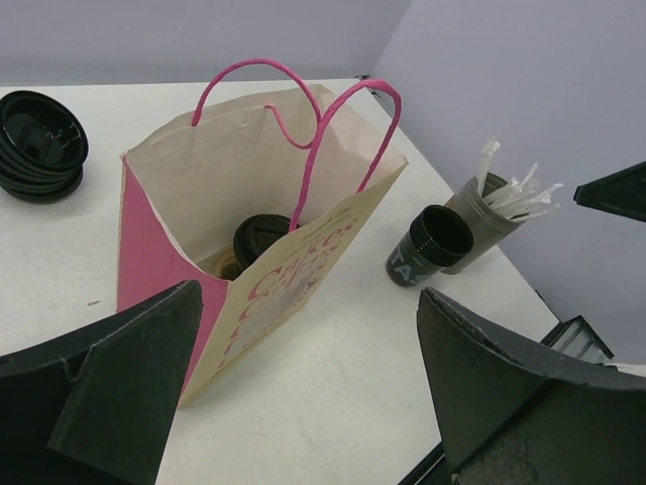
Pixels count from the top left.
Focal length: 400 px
Query: Check: the spot at column 340, row 268 nearer than 0.4 meters to camera?
A. No
B. Yes
Result: A
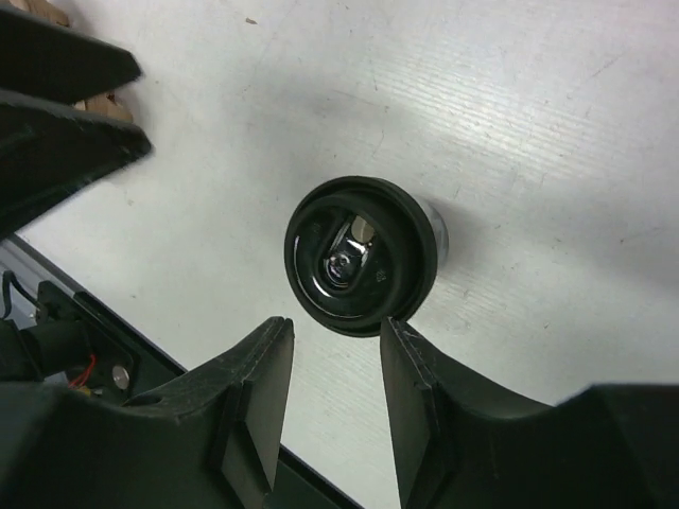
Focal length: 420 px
Query: Check: the spot at column 410, row 259 nearer than 0.5 meters to camera?
A. Yes
B. No
Result: A
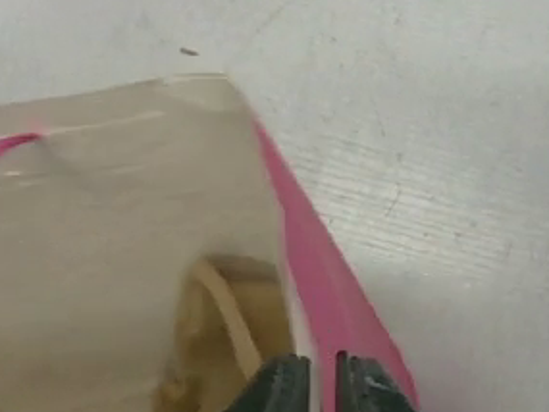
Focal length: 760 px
Query: Check: the spot at column 353, row 205 nearer than 1 meter to camera?
A. No
B. Yes
Result: B
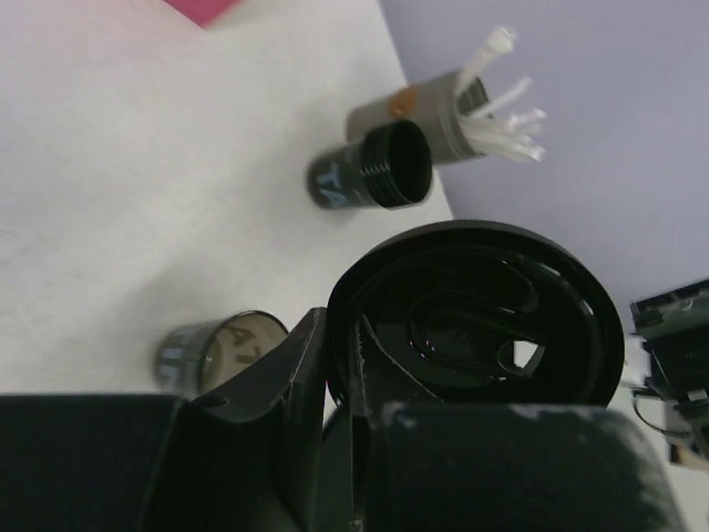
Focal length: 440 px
Query: Check: the spot at column 576, row 284 nearer than 0.06 meters to camera?
A. No
B. Yes
Result: A
